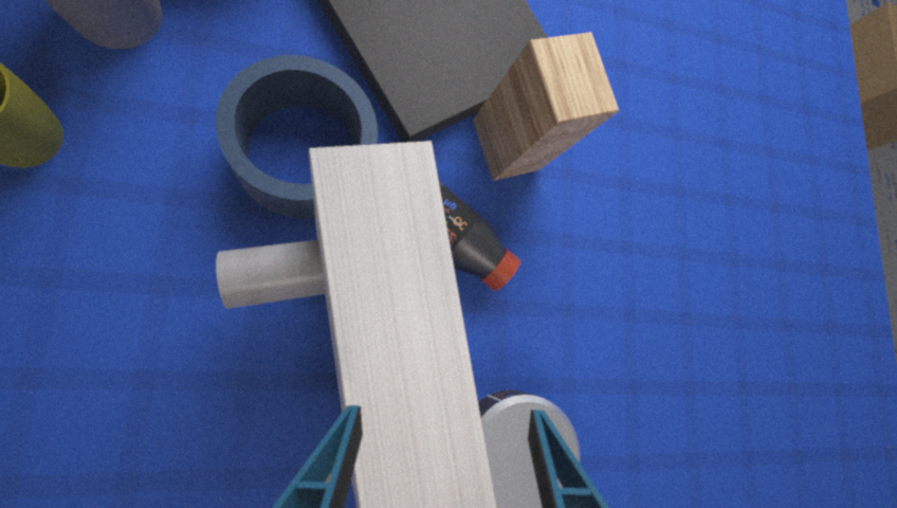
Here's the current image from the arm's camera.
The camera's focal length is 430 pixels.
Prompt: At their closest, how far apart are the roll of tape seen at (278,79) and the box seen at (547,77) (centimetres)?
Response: 9.0 cm

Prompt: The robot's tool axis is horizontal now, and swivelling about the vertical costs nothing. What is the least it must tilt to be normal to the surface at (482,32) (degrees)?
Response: 90°

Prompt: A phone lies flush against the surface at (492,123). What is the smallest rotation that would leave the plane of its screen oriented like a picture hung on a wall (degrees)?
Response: 0°

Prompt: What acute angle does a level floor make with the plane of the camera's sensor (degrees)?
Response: 18°

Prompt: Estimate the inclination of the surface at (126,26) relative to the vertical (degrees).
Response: 6°

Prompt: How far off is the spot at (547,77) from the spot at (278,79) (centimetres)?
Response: 17.2 cm

